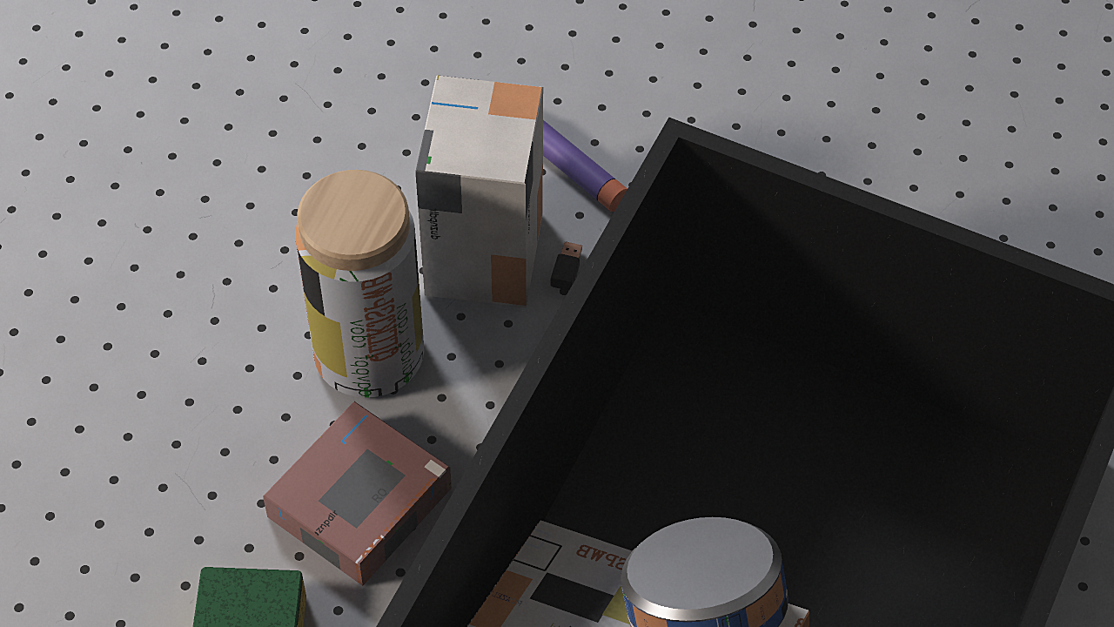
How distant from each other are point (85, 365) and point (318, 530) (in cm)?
20.5

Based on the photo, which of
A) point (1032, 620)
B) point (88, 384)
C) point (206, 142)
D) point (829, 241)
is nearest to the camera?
point (1032, 620)

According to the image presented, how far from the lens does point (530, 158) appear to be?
1.307 metres

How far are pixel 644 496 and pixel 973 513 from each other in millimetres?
198

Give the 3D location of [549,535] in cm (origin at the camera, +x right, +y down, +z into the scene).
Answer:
(-0.4, 12.4, 122.8)

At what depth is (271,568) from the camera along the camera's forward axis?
1.301 m

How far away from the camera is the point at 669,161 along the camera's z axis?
126.9 cm

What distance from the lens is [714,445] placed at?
134.7 cm

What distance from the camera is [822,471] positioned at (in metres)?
1.337

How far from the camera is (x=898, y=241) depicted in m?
1.251

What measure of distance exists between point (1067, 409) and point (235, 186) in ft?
1.821

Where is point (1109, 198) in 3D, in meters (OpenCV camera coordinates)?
(0.365, -0.076, 1.457)

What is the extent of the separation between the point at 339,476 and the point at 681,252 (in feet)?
0.823

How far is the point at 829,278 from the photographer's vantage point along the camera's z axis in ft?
4.291

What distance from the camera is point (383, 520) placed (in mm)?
1288

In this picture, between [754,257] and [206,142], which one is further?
[206,142]

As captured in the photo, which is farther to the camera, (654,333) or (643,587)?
(654,333)

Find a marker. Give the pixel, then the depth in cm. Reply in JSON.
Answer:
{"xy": [581, 169], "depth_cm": 144.4}
